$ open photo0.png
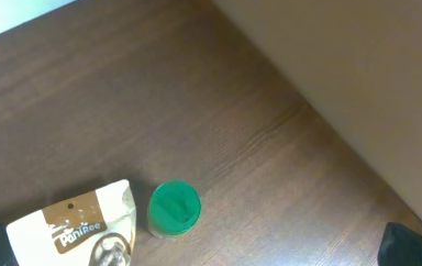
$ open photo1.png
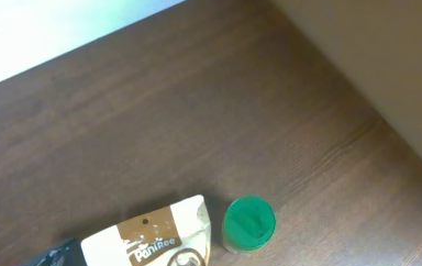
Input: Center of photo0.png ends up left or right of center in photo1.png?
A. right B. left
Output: A
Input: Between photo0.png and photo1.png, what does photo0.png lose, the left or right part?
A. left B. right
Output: A
